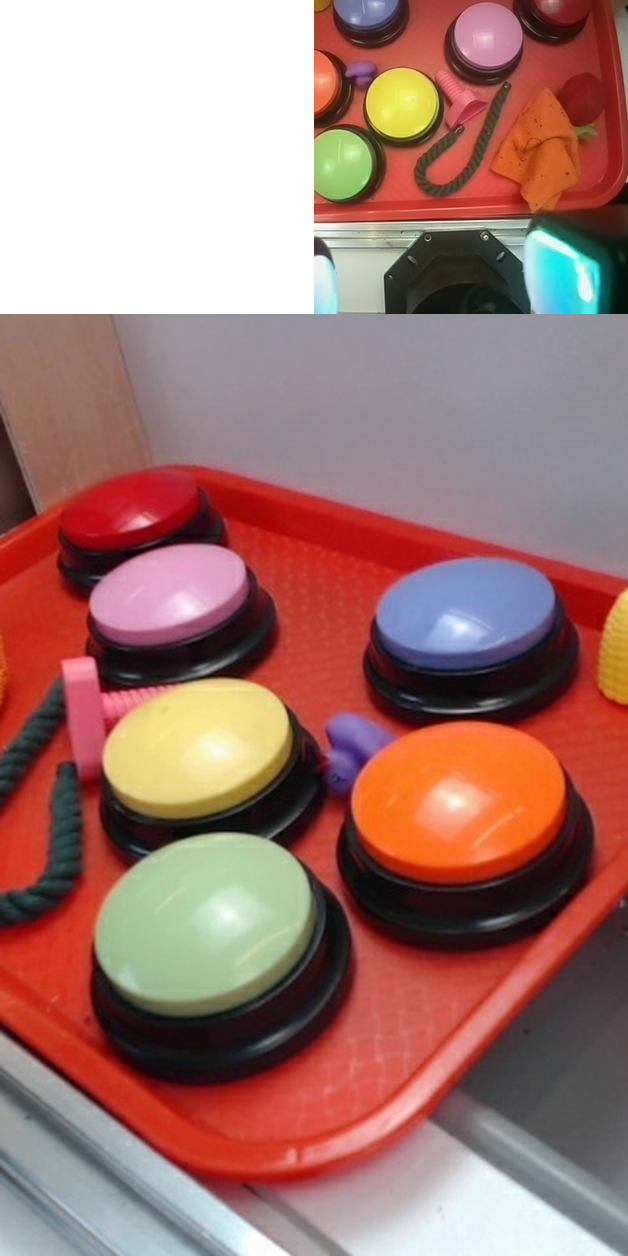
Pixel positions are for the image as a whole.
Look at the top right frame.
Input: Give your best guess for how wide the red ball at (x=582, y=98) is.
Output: 4.5 centimeters
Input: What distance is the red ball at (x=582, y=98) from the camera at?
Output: 25.3 centimeters
